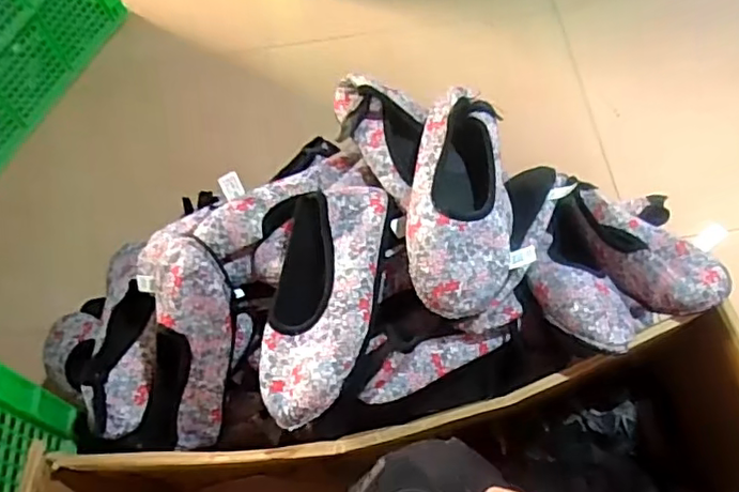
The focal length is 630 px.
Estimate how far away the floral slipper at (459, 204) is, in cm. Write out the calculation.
Edges: (459, 88), (458, 320)
Physical size across the line of sight ~ 23.4 cm
Size in pixels = sqrt((459 - 458)**2 + (320 - 88)**2) = 232 px
Depth = focal length * physical size / size in pixels = 630 * 23.4 / 232 = 63.5 cm
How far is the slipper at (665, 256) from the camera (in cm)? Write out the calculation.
Edges: (581, 190), (717, 305)
Physical size across the line of sight ~ 20.4 cm
Size in pixels = sqrt((717 - 581)**2 + (305 - 190)**2) = 178 px
Depth = focal length * physical size / size in pixels = 630 * 20.4 / 178 = 72.2 cm
